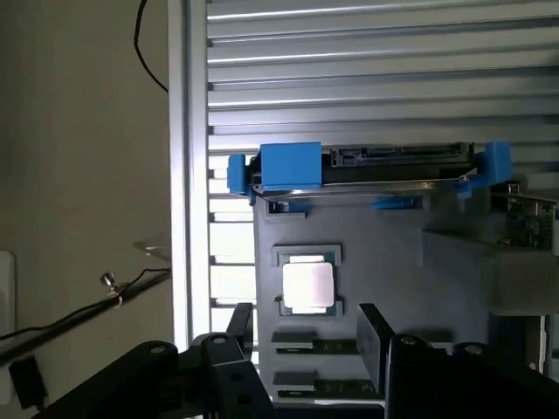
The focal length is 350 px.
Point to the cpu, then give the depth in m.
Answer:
(307, 287), 0.286 m

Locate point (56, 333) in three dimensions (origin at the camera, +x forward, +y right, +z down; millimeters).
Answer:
(363, -238, 128)

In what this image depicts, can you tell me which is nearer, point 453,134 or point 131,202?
point 453,134

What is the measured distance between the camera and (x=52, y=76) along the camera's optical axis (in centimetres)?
125.1

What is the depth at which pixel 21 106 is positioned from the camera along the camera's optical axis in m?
1.272

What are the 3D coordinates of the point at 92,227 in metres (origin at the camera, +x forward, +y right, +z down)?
(1.237, -0.677, 0.051)

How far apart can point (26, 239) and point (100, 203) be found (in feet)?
1.113

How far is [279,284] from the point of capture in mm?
302

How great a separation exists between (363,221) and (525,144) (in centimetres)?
14.9

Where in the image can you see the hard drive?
[366, 169]

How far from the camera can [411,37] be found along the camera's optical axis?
0.960 ft

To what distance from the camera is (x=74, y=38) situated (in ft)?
4.052

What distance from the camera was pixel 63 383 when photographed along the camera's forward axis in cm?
126.0

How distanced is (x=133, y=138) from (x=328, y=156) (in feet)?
3.961

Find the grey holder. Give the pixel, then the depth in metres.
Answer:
[394, 236], 0.292 metres

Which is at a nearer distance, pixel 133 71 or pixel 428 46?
pixel 428 46

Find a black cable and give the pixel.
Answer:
(88, 306)

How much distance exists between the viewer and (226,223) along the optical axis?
0.316 metres

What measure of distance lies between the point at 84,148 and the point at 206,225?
1.146 metres

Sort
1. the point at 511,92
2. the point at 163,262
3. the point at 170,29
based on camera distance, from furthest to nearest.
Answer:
the point at 163,262
the point at 170,29
the point at 511,92

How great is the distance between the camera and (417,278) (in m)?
0.290
